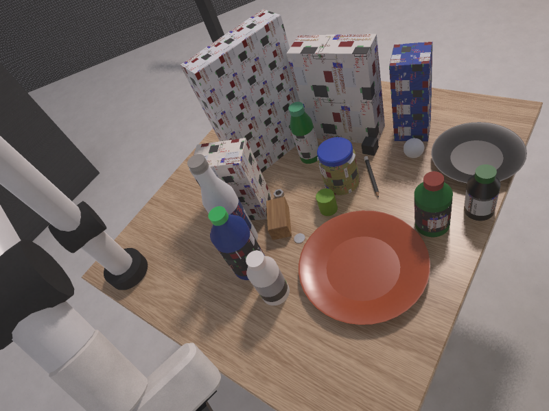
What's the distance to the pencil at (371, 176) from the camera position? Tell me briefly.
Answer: Close to 81.5 cm.
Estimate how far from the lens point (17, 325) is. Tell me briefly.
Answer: Roughly 32.5 cm from the viewpoint.
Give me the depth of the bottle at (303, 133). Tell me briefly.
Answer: It's 82.6 cm away.
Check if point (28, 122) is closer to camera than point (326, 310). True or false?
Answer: false
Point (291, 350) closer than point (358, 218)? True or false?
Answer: true
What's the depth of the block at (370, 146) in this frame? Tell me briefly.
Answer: Roughly 84.0 cm.
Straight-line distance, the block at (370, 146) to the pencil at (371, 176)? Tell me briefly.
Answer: roughly 6.9 cm
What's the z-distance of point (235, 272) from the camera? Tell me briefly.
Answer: Looks like 74.2 cm.
